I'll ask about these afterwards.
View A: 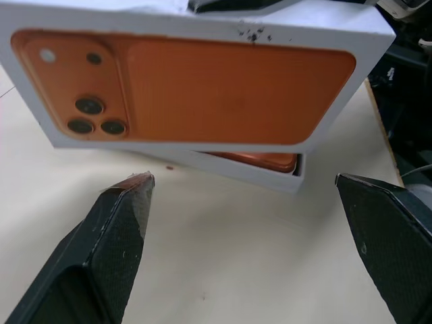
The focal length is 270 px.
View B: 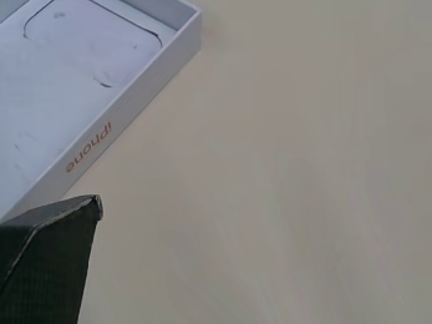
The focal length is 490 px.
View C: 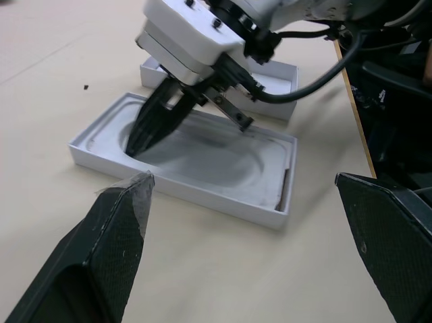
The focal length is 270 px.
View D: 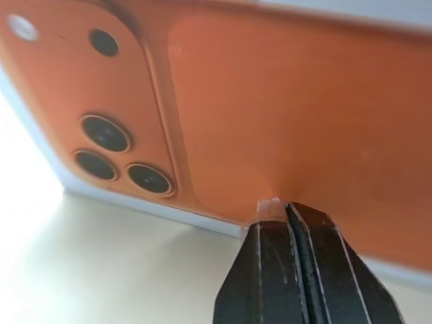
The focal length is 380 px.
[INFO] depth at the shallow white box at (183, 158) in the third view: 23.2 cm
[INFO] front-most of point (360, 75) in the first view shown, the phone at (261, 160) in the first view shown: Point (360, 75) in the first view shown
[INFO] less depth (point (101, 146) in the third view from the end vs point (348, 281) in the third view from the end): Point (348, 281) in the third view from the end
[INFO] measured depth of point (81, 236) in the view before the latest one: 6.2 cm
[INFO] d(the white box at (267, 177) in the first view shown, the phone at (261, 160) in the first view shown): 1.7 cm
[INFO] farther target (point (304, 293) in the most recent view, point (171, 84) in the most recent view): Point (171, 84) in the most recent view
